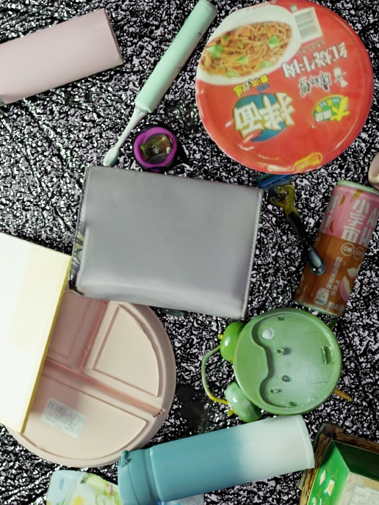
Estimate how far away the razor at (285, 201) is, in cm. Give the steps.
Edge pixels: (264, 174), (325, 271)
True size parallel to the image plane ≈ 12.9 cm
Size in pixels = √((325 − 264)² + (271 − 174)²) = 115 px
Focal length ≈ 670 px
Depth = focal length × true size / size in pixels = 670 × 12.9 / 115 = 75.2 cm
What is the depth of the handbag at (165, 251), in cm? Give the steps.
Edge pixels: (76, 228), (254, 255)
True size parallel to the image plane ≈ 19.9 cm
Size in pixels = √((254 − 76)² + (255 − 228)²) = 180 px
Depth = focal length × true size / size in pixels = 670 × 19.9 / 180 = 74.1 cm
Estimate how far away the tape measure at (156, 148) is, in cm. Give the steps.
Edge pixels: (145, 128), (167, 170)
True size parallel to the image plane ≈ 5.6 cm
Size in pixels = √((167 − 145)² + (170 − 128)²) = 47 px
Depth = focal length × true size / size in pixels = 670 × 5.6 / 47 = 79.8 cm
